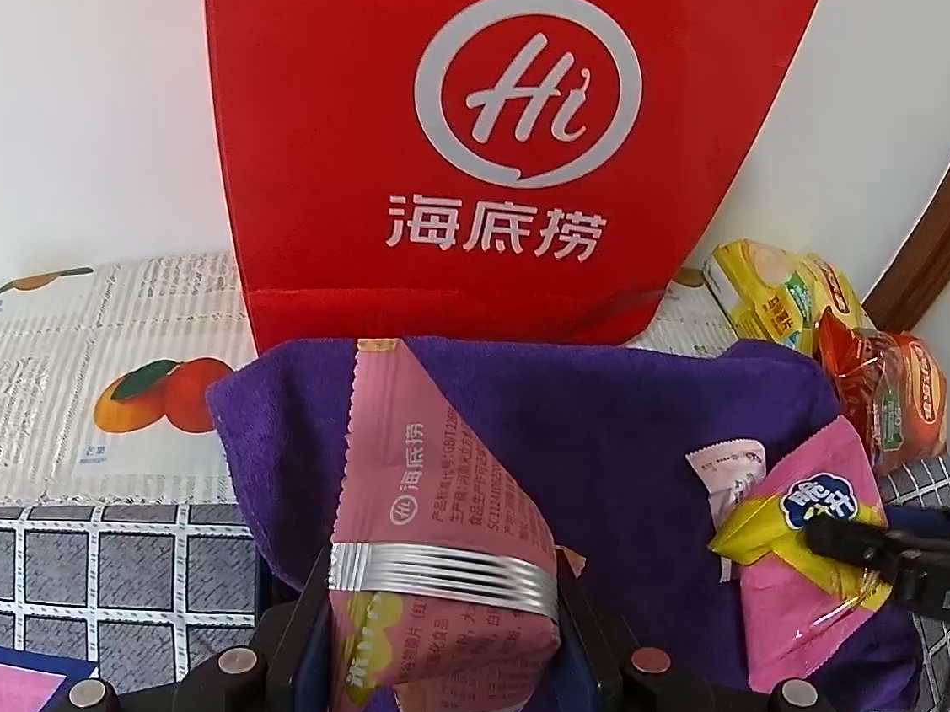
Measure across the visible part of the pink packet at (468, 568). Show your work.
Physical size ≈ 4.2 cm
Edges: (331, 563), (555, 572)
Apparent size = √((555 − 331)² + (572 − 563)²) = 224 px
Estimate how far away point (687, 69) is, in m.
0.14
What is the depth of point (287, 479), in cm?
19.7
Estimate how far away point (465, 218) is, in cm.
20.3
